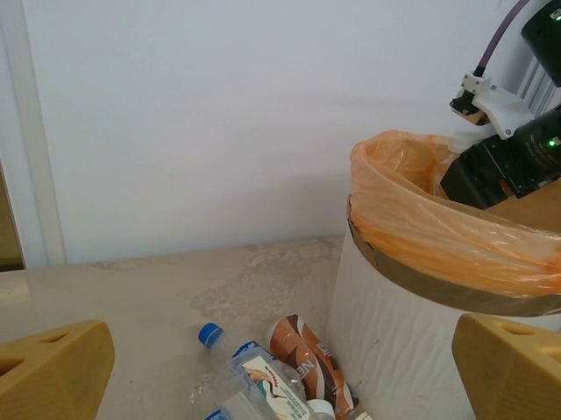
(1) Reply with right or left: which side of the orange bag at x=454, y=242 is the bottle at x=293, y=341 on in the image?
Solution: left
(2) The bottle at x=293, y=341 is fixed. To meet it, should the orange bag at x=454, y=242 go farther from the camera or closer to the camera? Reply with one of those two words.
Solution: farther
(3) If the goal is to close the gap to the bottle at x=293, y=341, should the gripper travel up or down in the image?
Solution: down
